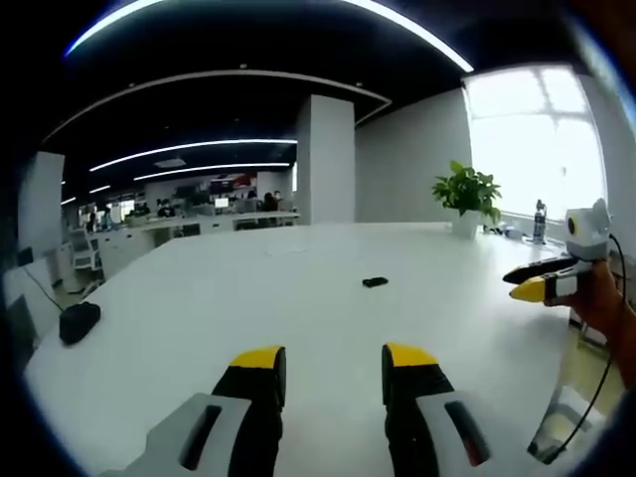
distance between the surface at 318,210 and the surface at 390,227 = 1.86 meters.
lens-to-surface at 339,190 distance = 2.88 meters.
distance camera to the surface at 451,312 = 0.23 meters.
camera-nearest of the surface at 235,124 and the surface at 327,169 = The surface at 327,169.
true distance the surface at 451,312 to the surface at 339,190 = 2.81 meters.
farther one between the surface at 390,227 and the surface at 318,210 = The surface at 318,210.
